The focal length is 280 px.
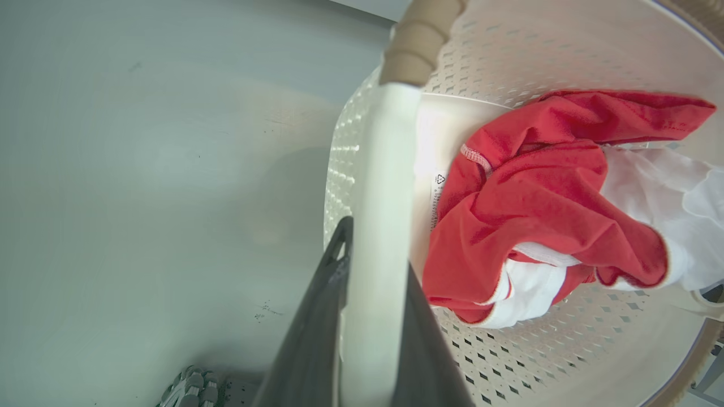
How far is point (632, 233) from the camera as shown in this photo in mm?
162

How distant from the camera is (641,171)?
185mm

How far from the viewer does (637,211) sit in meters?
0.18
